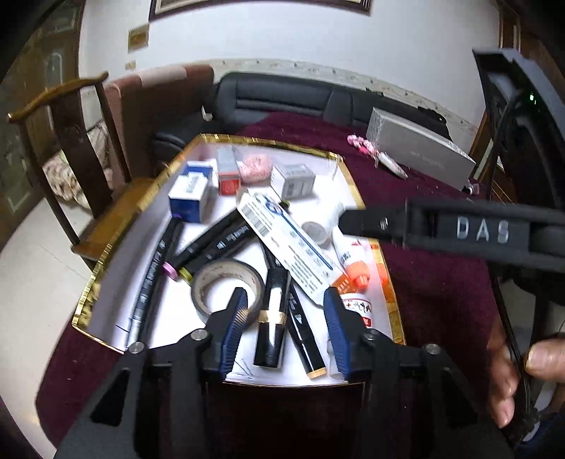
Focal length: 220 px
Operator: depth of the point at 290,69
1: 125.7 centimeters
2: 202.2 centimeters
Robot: 1
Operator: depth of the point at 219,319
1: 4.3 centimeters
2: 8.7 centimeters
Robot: 2
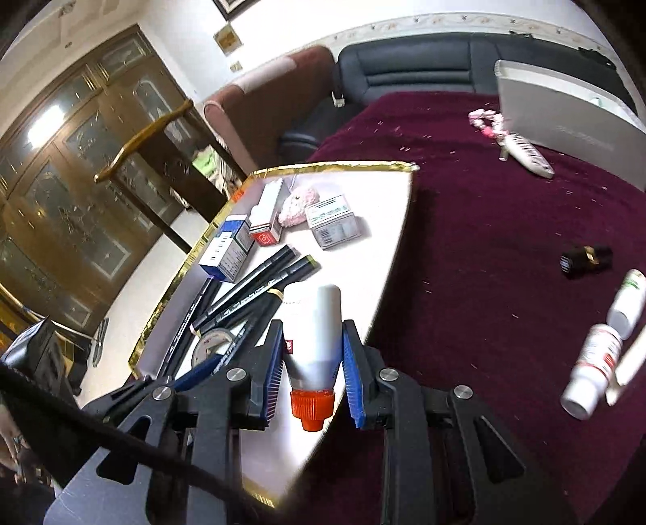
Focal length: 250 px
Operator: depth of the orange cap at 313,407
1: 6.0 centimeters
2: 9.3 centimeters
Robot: 2
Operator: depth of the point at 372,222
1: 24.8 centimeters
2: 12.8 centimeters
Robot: 1
